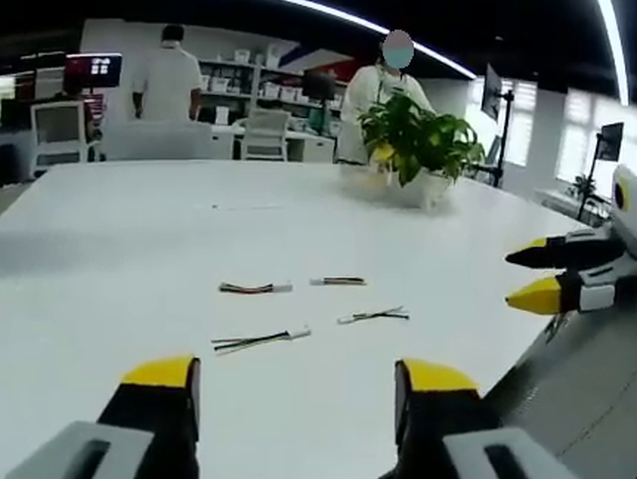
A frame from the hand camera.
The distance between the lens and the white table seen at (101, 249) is 39.5 centimetres.
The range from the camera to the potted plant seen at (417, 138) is 80.7 centimetres.
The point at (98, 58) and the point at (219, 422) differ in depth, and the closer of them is the point at (219, 422).
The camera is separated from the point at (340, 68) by 608.3 centimetres.
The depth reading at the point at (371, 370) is 28.3 centimetres.
